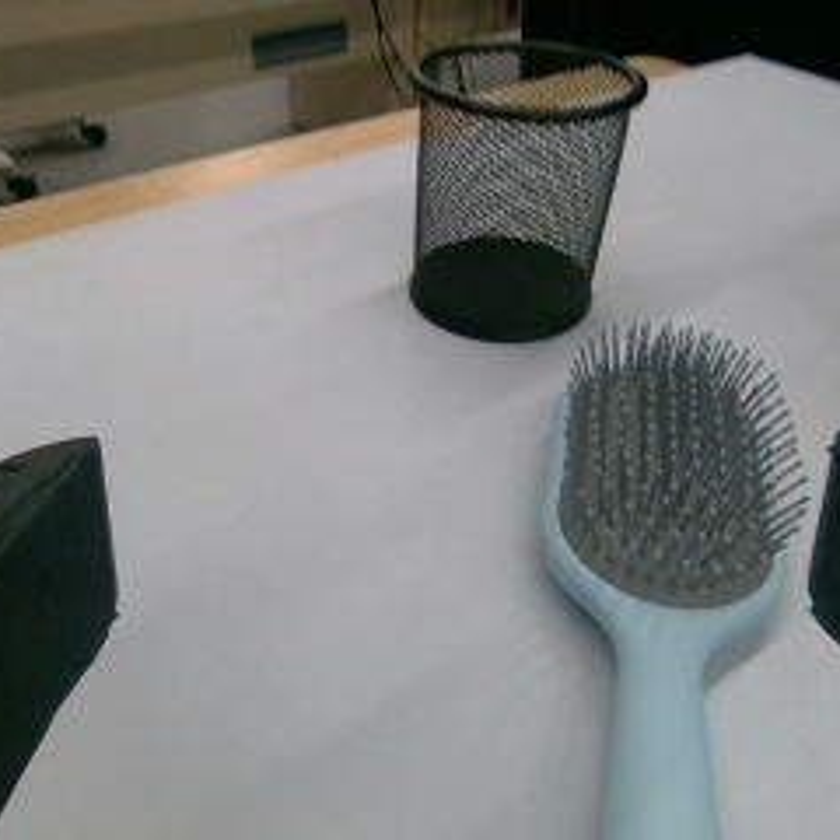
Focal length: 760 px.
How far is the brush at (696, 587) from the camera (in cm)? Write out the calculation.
Real size ≈ 6.3 cm
Edge pixels: (550, 573), (780, 596)
Size in pixels = √((780 − 550)² + (596 − 573)²) = 231 px
Distance = focal length × real size / size in pixels = 760 × 6.3 / 231 = 20.7 cm
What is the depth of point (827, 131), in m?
0.506
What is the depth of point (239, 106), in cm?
222.8
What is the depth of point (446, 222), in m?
0.307
